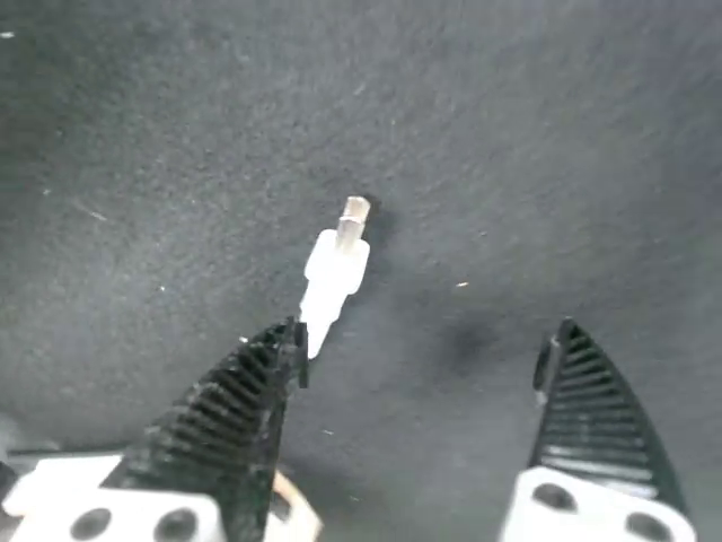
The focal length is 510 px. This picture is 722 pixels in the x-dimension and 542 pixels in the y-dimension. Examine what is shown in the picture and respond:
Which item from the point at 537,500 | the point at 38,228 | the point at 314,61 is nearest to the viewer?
the point at 537,500

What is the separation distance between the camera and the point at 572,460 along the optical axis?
0.279 feet

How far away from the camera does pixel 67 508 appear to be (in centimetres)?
7.4

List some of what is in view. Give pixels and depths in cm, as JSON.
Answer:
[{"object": "small white two-prong plug", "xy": [335, 271], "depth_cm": 14.8}]

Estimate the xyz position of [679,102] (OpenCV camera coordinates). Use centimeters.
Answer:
(8.0, -4.0, 12.7)

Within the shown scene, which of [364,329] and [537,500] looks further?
[364,329]

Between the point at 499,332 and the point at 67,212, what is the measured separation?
13.7cm

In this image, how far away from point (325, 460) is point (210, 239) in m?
0.10

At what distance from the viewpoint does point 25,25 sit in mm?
125

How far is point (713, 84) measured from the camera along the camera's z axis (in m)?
0.12

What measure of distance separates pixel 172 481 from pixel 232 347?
0.09 m

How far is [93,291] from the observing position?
0.540 ft

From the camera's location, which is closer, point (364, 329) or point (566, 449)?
point (566, 449)

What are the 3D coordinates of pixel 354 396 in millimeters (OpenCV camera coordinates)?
(0, 47, 183)

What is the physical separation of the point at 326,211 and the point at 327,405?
0.253ft

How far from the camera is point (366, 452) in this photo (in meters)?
0.20

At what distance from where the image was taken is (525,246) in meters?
0.15

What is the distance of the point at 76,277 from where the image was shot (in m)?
0.16
